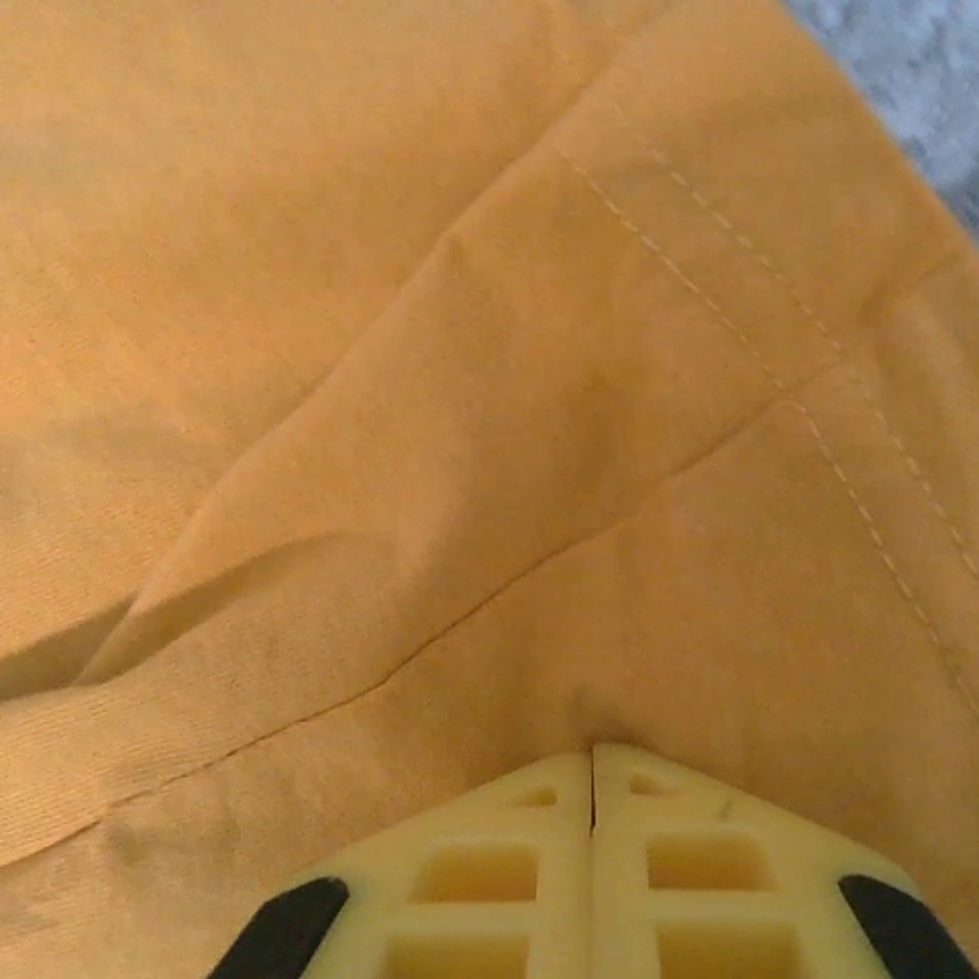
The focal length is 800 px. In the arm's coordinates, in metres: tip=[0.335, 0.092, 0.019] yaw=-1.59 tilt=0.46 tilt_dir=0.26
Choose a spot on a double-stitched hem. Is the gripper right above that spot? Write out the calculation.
Double-stitched hem: at (906, 551)
Going straight down, the gripper lands at: (600, 771)
Offset right in the image ~ 0.037 m
Offset up in the image ~ 0.028 m
Image right, in the arm's axes = (cos(yaw), sin(yaw)) = (cos(-1.59), sin(-1.59)) = (-0.019, -1.000)
Image up, in the arm's axes = (-sin(yaw), cos(yaw)) = (1.000, -0.019)
Move = offset right * image right + offset up * image up = 0.037 * (-0.019, -1.000) + 0.028 * (1.000, -0.019) = (0.027, -0.038) m
Goal = tip + move = (0.335, 0.092) + (0.027, -0.038) = (0.362, 0.054) m
Length of the move = sqrt(0.027**2 + (-0.038)**2) = 0.047 m
Lined up (within 0.02 m)? 0.047 >= 0.02, so no
